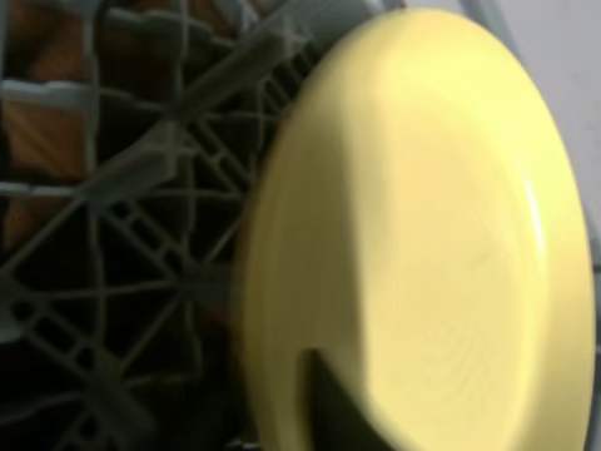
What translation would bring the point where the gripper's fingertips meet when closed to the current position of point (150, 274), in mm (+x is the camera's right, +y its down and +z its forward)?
(-52, -13, 69)

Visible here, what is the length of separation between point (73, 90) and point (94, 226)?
53 millimetres

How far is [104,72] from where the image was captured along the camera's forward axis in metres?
0.156

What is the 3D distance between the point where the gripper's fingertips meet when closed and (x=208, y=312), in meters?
0.091

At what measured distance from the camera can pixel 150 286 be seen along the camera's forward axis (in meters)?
0.163

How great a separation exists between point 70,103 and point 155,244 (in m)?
0.064

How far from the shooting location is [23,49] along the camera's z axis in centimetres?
13.9

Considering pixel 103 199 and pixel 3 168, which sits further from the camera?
pixel 103 199

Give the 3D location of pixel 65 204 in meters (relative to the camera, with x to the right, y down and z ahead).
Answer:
(-0.088, -0.008, 0.144)

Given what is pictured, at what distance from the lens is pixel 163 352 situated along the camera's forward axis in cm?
16.5

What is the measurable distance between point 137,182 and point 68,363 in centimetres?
7.4

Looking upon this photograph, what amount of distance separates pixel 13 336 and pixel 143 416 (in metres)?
0.059

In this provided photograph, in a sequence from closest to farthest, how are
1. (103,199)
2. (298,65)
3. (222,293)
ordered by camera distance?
(103,199) → (222,293) → (298,65)

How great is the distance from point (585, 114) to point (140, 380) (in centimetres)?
35.9

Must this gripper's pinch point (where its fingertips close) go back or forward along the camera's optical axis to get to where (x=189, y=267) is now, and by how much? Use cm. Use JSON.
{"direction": "forward", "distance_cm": 8.0}

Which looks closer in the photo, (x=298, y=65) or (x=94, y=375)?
(x=94, y=375)

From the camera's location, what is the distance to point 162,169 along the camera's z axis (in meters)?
0.169

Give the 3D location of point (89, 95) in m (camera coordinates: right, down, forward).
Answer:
(-0.083, -0.051, 0.152)

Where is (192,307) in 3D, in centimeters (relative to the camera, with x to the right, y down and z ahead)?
(-4.8, 3.6, 17.4)

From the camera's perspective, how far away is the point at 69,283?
0.470 ft

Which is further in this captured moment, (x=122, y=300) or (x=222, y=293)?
(x=222, y=293)

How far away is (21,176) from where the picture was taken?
0.136m

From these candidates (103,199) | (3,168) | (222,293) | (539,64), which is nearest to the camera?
(3,168)

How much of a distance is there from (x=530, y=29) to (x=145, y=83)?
0.275 meters

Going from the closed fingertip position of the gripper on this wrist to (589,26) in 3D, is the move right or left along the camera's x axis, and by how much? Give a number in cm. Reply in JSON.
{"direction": "right", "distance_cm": 20.0}

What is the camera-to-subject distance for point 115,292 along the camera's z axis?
0.505 feet

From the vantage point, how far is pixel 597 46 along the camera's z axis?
0.292 meters
